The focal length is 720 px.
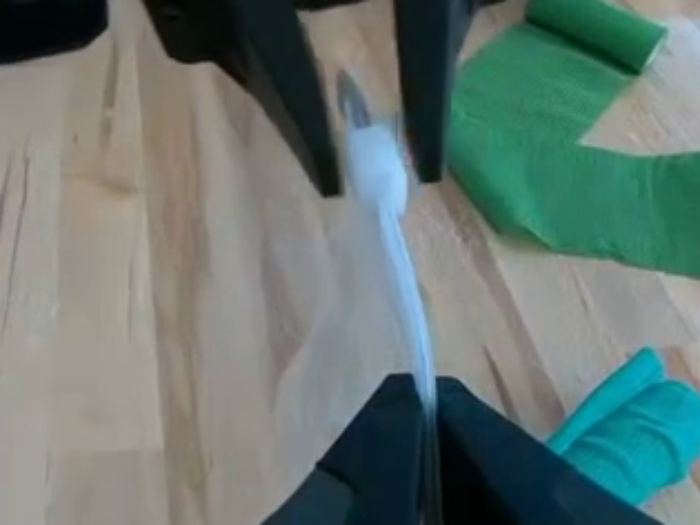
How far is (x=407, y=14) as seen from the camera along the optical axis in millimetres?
144

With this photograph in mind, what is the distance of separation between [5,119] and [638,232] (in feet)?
1.204

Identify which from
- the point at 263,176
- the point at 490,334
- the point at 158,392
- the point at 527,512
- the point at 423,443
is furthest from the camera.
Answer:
the point at 263,176

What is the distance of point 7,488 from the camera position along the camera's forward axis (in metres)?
0.273

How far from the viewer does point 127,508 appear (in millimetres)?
273

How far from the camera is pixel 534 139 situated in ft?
1.481

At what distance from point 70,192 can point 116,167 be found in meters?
0.030

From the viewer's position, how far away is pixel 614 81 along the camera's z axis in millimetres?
509

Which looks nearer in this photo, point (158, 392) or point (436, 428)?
point (436, 428)

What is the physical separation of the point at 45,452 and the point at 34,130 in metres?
0.206

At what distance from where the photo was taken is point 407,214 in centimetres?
39.9

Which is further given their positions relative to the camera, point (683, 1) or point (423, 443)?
point (683, 1)

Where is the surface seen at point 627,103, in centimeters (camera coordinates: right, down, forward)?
(19.1, -10.9, 49.4)

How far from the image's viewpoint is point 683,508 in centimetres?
29.7

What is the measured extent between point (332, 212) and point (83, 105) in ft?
0.551

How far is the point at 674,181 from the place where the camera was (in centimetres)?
43.5

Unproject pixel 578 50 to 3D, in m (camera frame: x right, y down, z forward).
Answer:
(0.169, -0.156, 0.530)

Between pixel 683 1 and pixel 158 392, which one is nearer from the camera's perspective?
pixel 158 392

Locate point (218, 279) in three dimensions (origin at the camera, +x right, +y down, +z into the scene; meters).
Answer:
(-0.064, 0.008, 0.354)

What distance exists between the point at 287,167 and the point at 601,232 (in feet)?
0.592

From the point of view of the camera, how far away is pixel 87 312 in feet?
1.088

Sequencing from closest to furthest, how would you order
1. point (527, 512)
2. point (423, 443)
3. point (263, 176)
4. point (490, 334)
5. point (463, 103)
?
point (527, 512) → point (423, 443) → point (490, 334) → point (263, 176) → point (463, 103)

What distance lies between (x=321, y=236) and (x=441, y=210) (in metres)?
0.072
